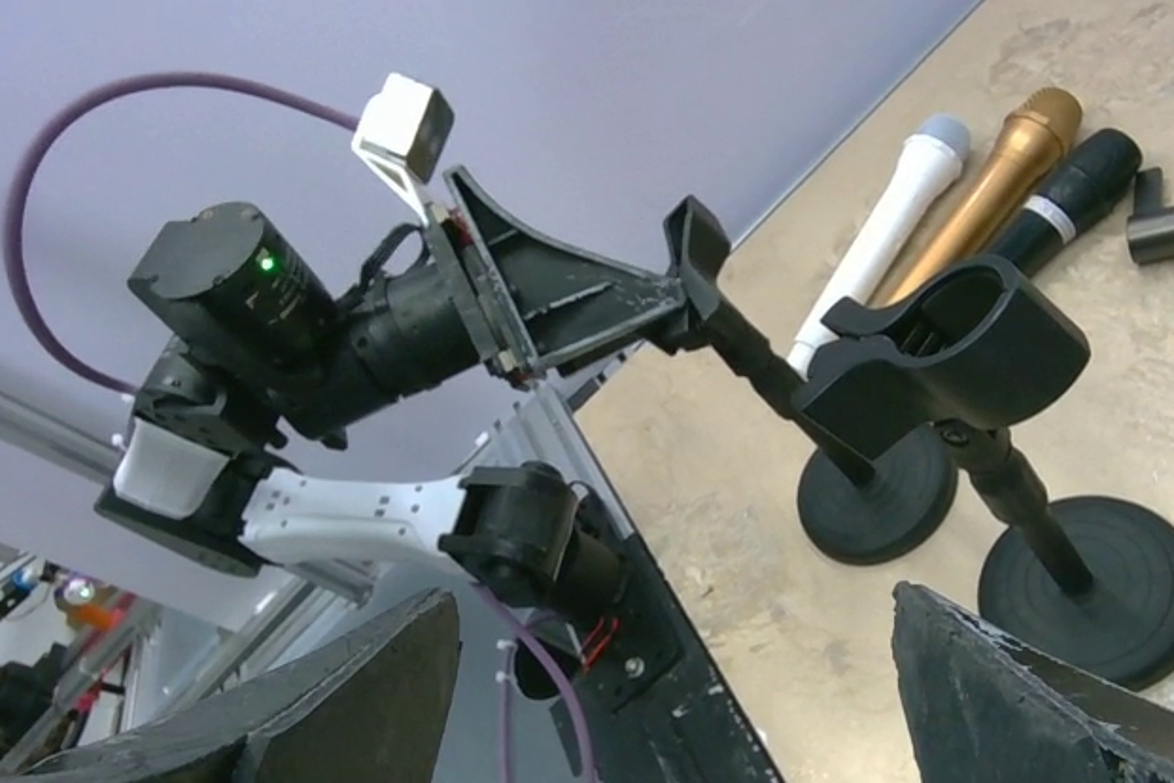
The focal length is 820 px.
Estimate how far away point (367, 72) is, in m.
0.65
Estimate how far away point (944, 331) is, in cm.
28.3
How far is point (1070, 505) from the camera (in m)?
0.45
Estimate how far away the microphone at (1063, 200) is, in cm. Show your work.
True size ≈ 4.3 cm
Endpoints: (1044, 181), (1090, 227)
Apparent size = √((1090 - 1044)² + (227 - 181)²) = 65 px
Depth = focal length · true size / apparent size = 820 · 4.3 / 65 = 54.2 cm
